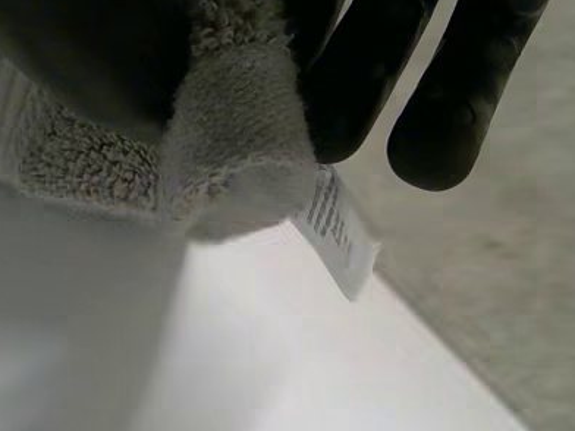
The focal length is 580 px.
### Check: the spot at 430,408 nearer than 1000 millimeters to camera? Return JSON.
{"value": true}

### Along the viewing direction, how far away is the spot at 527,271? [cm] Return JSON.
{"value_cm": 57.8}

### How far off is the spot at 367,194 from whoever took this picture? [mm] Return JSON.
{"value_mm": 620}

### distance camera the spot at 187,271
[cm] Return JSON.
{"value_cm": 40.9}

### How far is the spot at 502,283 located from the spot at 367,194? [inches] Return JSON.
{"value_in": 6.3}

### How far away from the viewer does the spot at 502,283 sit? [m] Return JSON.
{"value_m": 0.588}

